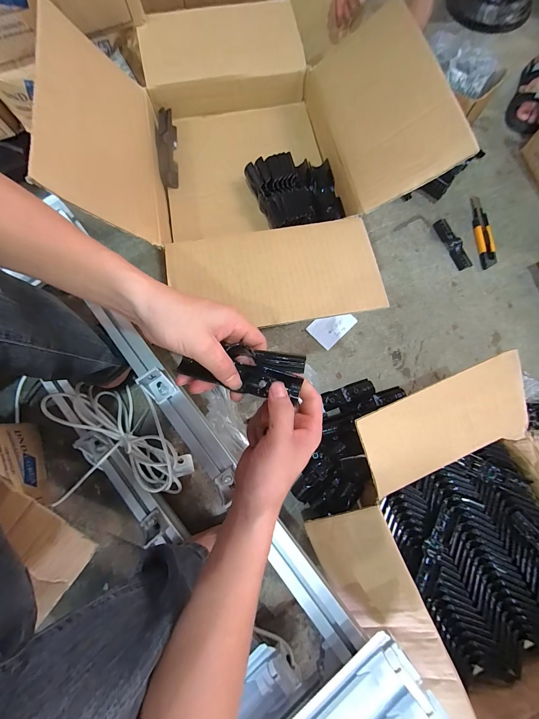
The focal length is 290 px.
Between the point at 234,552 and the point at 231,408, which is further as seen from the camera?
the point at 231,408

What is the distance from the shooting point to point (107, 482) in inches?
22.29

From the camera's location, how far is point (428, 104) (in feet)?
1.20

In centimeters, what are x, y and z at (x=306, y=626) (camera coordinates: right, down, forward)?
(6.6, 46.8, 51.1)

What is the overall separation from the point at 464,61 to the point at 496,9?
1.399ft

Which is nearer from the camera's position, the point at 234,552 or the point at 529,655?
the point at 234,552

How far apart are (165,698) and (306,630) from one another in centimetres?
38.4

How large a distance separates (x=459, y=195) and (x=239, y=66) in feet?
1.86

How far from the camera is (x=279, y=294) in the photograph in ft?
1.17

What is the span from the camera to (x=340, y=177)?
0.46 meters

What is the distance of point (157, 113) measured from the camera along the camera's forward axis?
49.7 cm

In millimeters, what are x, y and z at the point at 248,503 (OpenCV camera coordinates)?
(-20, 134, 270)

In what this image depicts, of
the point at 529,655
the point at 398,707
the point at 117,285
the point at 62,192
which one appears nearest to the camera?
the point at 117,285

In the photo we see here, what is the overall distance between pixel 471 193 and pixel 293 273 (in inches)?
25.77

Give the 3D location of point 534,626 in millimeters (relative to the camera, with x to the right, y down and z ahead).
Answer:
(409, 412, 450)

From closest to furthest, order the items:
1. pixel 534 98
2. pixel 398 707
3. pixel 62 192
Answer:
pixel 62 192 < pixel 398 707 < pixel 534 98

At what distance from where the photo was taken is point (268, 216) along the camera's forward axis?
0.45m

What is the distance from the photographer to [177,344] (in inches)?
10.30

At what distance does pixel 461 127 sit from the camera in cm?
33.5

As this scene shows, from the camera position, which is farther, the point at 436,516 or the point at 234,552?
the point at 436,516

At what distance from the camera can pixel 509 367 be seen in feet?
1.41

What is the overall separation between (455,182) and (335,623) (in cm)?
92.4

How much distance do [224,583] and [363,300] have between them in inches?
12.76
